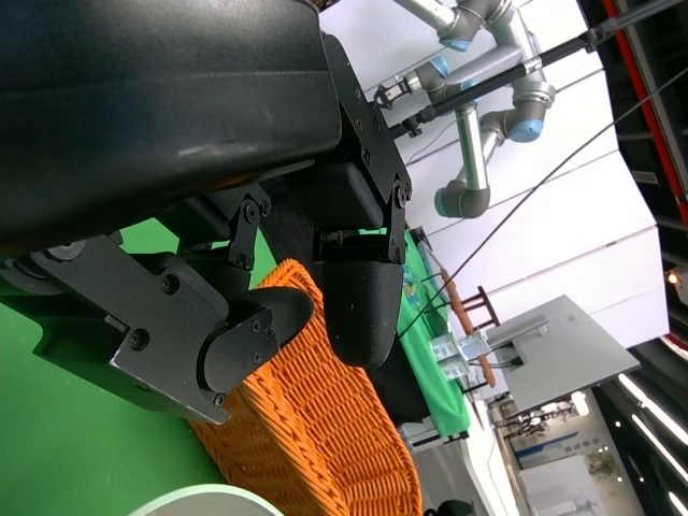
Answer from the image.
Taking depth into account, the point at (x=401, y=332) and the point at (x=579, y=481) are 5.3 metres apart.
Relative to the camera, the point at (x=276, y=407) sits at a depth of 0.3 metres.
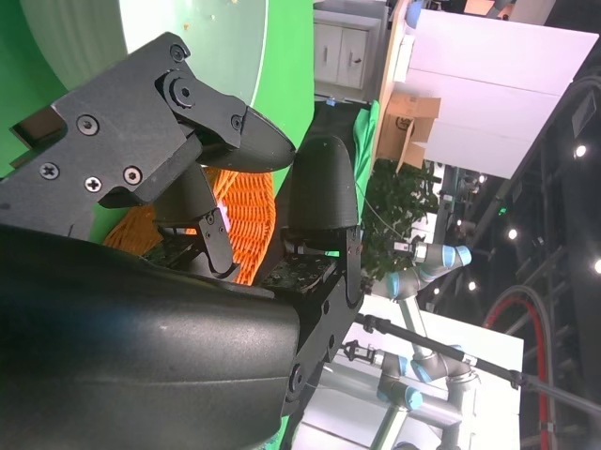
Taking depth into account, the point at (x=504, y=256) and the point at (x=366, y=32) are 3.8 metres apart.
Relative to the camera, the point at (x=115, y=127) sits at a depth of 0.1 metres.
